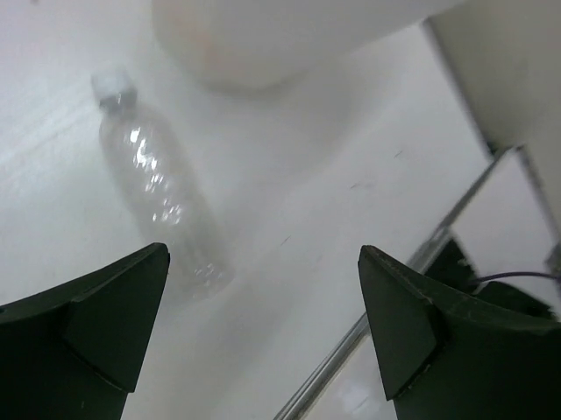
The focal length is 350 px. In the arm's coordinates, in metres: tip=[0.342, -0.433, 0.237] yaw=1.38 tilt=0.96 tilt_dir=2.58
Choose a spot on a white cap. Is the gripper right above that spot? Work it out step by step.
White cap: pixel (114, 87)
Spot straight below the gripper: (171, 226)
Offset right in the image ≈ -0.053 m
Offset up in the image ≈ 0.118 m
Image right, in the arm's axes = (cos(yaw), sin(yaw)) = (cos(1.38), sin(1.38)) = (0.190, 0.982)
Image up, in the arm's axes = (-sin(yaw), cos(yaw)) = (-0.982, 0.190)
Move = offset right × image right + offset up × image up = -0.053 × (0.190, 0.982) + 0.118 × (-0.982, 0.190) = (-0.126, -0.030) m
New position = tip + move = (0.342, -0.433) + (-0.126, -0.030) = (0.216, -0.463) m
Length of the move = √((-0.126)² + (-0.030)²) = 0.130 m
Lined up (within 0.02 m)? 0.130 ≥ 0.02, so no
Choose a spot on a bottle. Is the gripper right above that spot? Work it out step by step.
Bottle: pixel (149, 165)
Spot straight below the gripper: (171, 226)
Offset right in the image ≈ -0.021 m
Offset up in the image ≈ 0.058 m
Image right, in the arm's axes = (cos(yaw), sin(yaw)) = (cos(1.38), sin(1.38)) = (0.190, 0.982)
Image up, in the arm's axes = (-sin(yaw), cos(yaw)) = (-0.982, 0.190)
Move = offset right × image right + offset up × image up = -0.021 × (0.190, 0.982) + 0.058 × (-0.982, 0.190) = (-0.061, -0.010) m
New position = tip + move = (0.342, -0.433) + (-0.061, -0.010) = (0.281, -0.443) m
Length of the move = √((-0.061)² + (-0.010)²) = 0.062 m
Lined up (within 0.02 m)? 0.062 ≥ 0.02, so no
